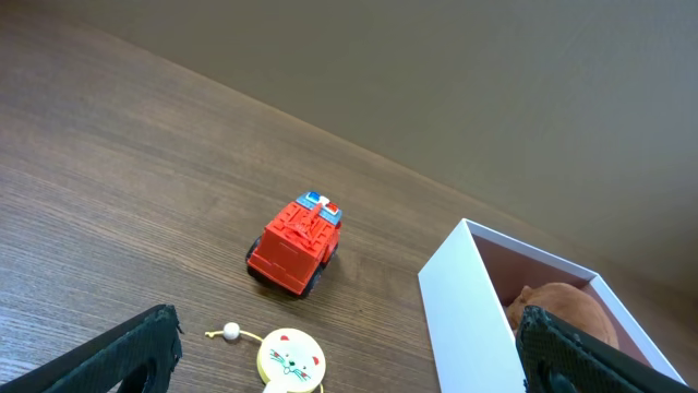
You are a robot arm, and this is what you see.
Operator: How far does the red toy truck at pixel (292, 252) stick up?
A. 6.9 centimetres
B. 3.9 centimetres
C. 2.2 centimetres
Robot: A.
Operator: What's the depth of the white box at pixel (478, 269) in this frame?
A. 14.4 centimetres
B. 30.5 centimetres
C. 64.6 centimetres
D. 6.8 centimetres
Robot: B.
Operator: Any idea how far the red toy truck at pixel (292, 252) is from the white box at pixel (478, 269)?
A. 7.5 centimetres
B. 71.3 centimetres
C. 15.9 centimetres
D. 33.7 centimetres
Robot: C.
